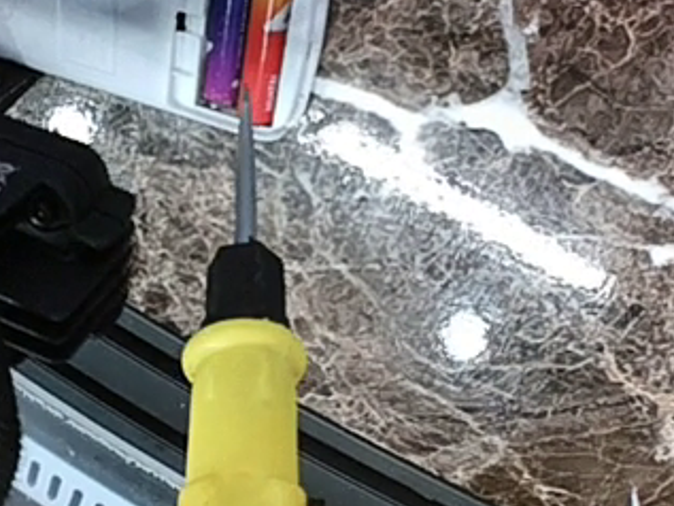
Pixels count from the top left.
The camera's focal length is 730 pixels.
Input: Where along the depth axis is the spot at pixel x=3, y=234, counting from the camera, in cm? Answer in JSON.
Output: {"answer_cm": 9.3}
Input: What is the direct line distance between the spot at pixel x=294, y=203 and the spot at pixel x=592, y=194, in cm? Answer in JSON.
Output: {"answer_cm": 8.2}
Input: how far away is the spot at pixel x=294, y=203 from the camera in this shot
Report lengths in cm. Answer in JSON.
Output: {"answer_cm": 20.5}
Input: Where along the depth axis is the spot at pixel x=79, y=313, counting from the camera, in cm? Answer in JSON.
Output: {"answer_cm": 9.8}
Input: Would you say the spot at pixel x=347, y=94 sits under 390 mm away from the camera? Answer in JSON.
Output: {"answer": true}
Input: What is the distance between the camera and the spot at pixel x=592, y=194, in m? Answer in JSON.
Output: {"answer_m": 0.184}
